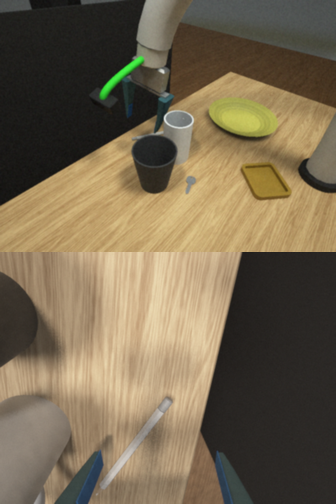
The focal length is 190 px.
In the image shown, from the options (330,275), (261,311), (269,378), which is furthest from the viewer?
(261,311)

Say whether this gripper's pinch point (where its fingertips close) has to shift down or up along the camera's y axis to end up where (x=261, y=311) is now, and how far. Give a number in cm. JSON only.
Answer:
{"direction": "up", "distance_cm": 30.3}

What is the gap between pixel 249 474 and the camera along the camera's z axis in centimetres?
69.4

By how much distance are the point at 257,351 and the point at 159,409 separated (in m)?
0.65

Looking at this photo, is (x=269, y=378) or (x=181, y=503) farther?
(x=269, y=378)

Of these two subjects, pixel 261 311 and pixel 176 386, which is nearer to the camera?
pixel 176 386

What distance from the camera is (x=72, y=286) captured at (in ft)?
0.45

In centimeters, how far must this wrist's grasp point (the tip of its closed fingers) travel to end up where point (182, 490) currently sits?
10.6

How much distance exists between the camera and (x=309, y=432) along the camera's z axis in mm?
475

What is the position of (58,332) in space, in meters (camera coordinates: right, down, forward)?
(-0.084, -0.035, 0.148)

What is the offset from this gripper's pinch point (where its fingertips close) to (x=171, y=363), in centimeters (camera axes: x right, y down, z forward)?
(1.0, -7.3, 2.1)

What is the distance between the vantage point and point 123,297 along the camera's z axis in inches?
5.70

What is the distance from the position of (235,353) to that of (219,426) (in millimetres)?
368

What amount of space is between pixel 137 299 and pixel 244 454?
2.454ft

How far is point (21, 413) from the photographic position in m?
0.14

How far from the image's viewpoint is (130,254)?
0.14m

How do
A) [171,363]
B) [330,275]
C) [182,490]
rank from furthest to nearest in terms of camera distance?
[330,275], [182,490], [171,363]

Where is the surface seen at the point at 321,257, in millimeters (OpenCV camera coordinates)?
(385, -304, 487)

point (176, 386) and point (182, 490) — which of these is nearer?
point (176, 386)

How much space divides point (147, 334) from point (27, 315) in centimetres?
8.1

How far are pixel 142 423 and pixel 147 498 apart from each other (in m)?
0.10

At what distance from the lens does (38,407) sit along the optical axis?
153 mm

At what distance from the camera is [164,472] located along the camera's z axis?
0.689ft

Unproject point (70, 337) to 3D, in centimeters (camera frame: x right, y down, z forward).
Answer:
(-7.5, -3.1, 15.0)

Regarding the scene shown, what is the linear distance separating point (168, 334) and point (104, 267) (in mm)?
66

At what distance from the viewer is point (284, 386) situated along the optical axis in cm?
56.7
